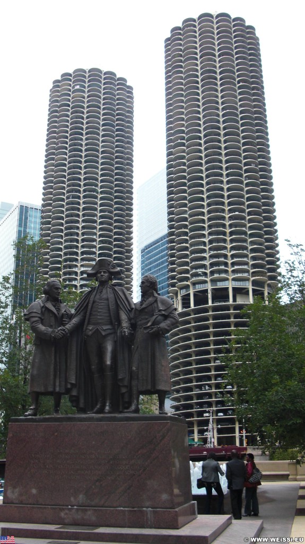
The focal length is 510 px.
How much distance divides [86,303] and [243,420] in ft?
48.4

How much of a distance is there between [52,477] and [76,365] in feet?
6.67

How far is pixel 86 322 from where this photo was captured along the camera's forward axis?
32.2ft

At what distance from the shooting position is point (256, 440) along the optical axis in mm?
21484

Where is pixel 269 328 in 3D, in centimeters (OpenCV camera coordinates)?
(555, 267, 2425)

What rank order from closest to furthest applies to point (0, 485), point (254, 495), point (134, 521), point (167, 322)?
point (134, 521)
point (167, 322)
point (254, 495)
point (0, 485)

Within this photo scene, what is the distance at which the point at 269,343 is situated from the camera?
21.2 metres

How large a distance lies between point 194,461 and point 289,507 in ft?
29.0

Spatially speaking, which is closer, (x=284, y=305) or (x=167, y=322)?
(x=167, y=322)

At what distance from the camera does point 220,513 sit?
13281 millimetres

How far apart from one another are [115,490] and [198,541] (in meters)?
1.66

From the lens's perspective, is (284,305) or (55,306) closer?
(55,306)

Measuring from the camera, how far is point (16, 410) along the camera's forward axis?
23.5 m

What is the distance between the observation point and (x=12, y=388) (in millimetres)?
22812

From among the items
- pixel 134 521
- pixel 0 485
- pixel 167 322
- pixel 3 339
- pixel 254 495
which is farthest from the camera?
pixel 0 485

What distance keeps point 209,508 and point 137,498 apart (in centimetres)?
617

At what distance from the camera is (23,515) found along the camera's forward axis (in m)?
8.18

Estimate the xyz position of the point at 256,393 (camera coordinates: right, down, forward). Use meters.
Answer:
(4.07, 4.74, 20.05)

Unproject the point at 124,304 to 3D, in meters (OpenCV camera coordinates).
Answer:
(-0.54, 0.63, 9.88)

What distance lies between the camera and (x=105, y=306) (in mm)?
9914

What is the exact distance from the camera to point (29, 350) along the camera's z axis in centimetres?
2525

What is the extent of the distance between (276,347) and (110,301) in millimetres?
12869

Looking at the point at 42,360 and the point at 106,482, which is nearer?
the point at 106,482
